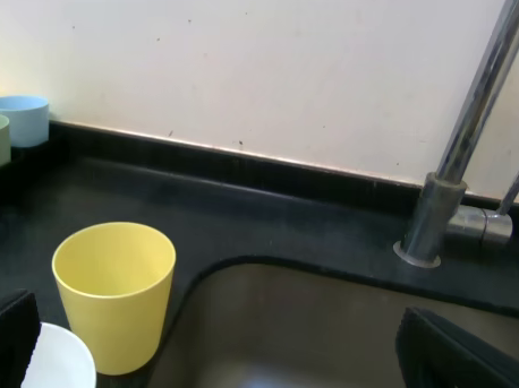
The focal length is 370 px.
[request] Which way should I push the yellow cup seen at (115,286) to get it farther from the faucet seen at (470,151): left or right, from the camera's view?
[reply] Left.
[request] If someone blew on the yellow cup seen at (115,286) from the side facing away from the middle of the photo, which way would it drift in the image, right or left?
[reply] Right.
